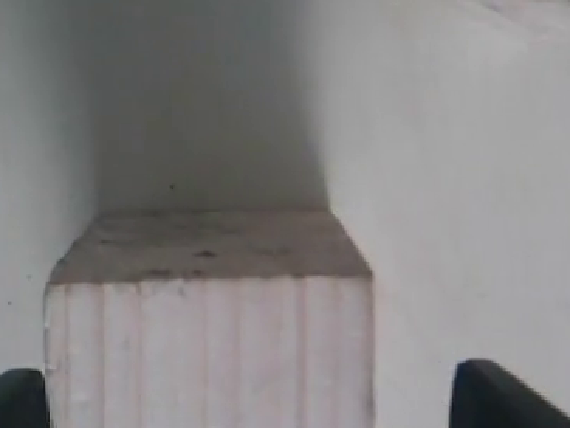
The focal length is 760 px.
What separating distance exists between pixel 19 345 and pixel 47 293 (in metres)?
0.056

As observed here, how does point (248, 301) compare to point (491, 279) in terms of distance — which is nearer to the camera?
point (248, 301)

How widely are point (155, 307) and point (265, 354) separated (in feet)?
0.058

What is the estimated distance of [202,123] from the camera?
156 millimetres

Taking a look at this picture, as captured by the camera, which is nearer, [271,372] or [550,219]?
[271,372]

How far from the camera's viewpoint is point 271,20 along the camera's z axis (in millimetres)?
153

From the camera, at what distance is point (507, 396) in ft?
0.344

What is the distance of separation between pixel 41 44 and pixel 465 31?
0.279 feet

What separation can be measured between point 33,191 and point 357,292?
0.253 feet

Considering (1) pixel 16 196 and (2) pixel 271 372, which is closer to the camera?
(2) pixel 271 372

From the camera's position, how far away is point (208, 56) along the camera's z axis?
0.153 metres

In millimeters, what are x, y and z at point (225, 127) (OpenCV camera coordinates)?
(-12, -18, 156)

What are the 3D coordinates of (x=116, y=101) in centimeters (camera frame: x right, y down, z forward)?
(-3.4, -2.3, 15.3)

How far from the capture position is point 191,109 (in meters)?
0.155

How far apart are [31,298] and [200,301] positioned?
63 mm

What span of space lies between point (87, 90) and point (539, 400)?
101 millimetres

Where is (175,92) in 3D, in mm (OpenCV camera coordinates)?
(-22, -25, 154)

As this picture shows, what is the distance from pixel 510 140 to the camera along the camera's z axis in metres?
0.161

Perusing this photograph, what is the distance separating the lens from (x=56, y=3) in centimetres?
14.9

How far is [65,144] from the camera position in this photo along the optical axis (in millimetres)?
154

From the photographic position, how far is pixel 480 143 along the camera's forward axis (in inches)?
6.32
